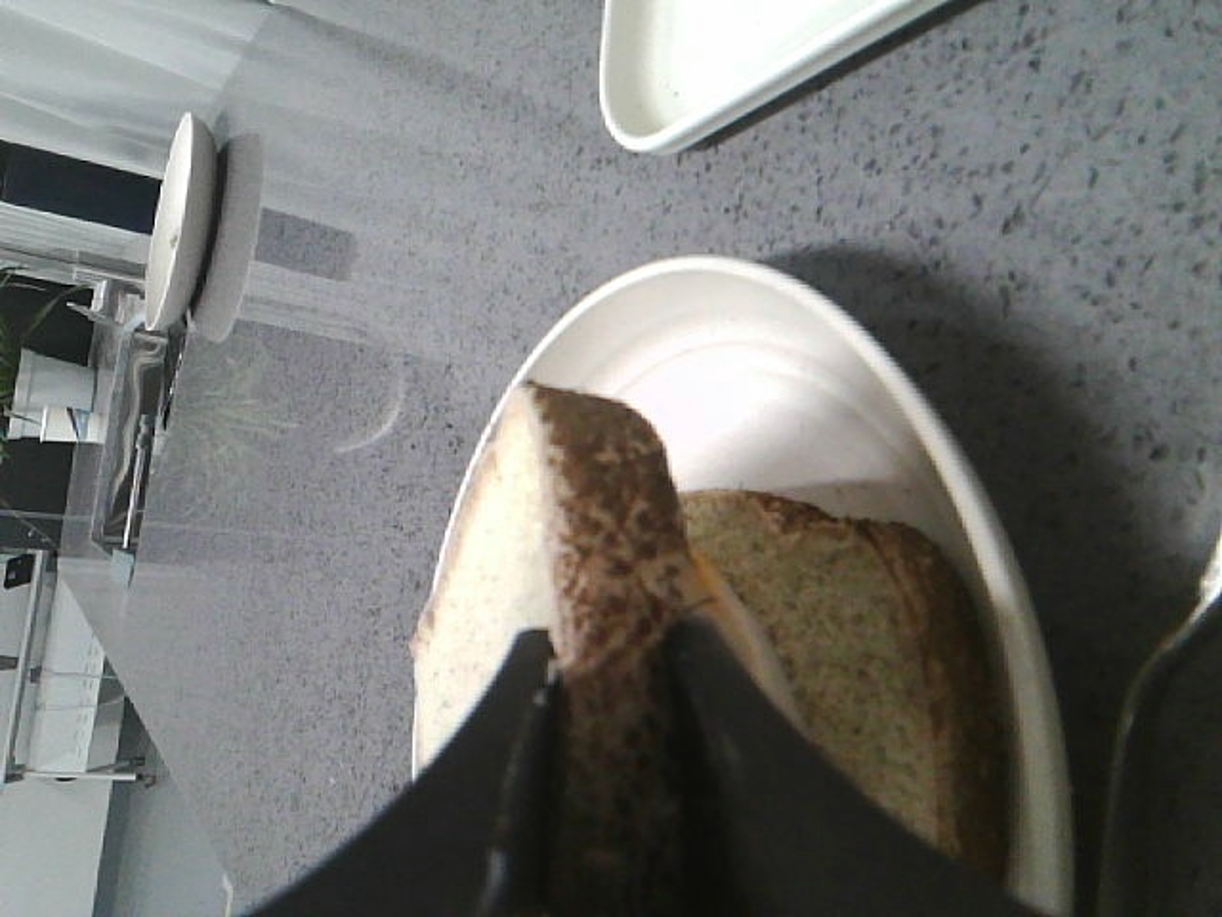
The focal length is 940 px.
Q: If the camera swivels sideways, in which direction, left or right, does the bread located at (867, 619) get centred before it is lost?
A: Right.
Q: To get the bread located at (867, 619) out of the picture by the longest sideways route, do I slide it right or left?
A: Left.
Q: If the round white plate located at (172, 276) were pushed directly toward the centre of the photo, which way would it move in the image, right or left?
A: Right.
